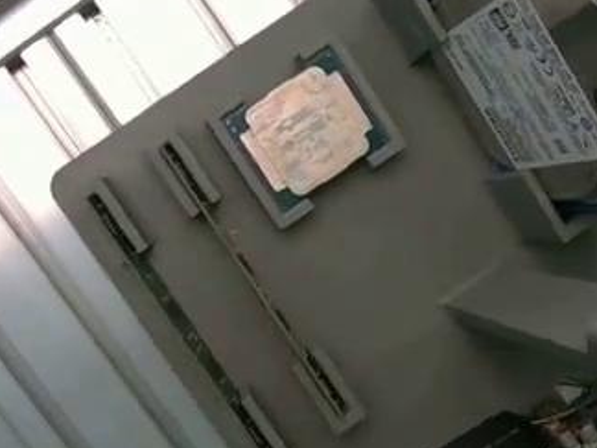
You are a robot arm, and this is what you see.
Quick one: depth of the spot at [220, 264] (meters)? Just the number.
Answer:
0.317
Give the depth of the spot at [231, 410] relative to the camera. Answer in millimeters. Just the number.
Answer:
294
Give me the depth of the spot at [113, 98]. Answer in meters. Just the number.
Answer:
0.318
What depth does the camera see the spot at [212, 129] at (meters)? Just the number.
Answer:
0.307
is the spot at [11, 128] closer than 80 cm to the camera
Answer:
Yes
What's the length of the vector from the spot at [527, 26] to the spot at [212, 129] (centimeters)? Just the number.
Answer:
12.8
